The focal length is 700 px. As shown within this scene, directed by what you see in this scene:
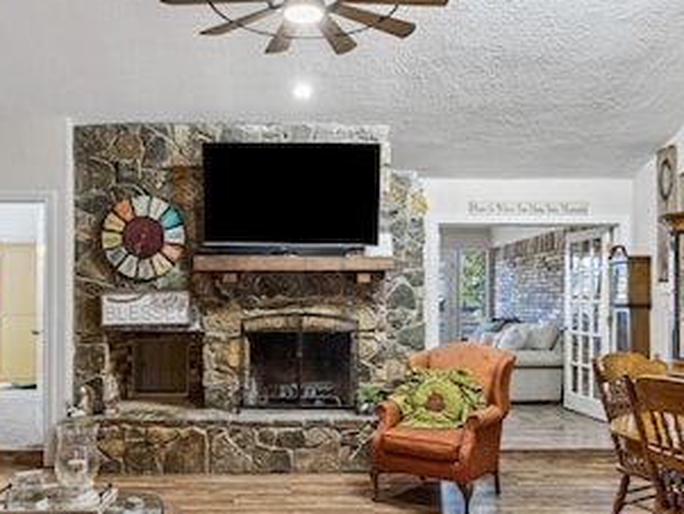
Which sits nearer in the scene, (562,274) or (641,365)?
(641,365)

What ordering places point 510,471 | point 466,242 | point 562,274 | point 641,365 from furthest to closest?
point 466,242, point 562,274, point 510,471, point 641,365

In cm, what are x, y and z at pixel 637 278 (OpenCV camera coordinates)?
(253, 20, 619)

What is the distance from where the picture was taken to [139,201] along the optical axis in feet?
17.3

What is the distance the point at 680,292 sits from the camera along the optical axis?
16.6 feet

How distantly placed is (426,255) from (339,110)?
1.78 m

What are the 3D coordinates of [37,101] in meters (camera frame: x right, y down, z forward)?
(-2.21, -1.12, 5.01)

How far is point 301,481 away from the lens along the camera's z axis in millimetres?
4770

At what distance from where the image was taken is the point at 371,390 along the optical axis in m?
5.15

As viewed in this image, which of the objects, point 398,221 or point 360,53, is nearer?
point 360,53

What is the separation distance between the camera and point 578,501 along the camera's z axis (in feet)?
14.2

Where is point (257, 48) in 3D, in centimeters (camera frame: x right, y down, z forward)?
(-55, -134, 458)

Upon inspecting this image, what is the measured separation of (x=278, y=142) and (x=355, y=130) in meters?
0.61

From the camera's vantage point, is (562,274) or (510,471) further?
(562,274)

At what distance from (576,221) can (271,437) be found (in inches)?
136

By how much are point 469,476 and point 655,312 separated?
2811 mm

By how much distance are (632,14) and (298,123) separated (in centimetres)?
237

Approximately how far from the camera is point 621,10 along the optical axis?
14.3ft

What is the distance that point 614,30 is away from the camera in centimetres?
454

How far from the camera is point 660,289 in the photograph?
19.5ft

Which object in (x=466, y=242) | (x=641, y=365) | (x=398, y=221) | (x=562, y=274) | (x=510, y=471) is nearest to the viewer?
(x=641, y=365)

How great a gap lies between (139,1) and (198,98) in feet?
3.42

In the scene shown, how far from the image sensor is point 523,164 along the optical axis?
6.31 metres
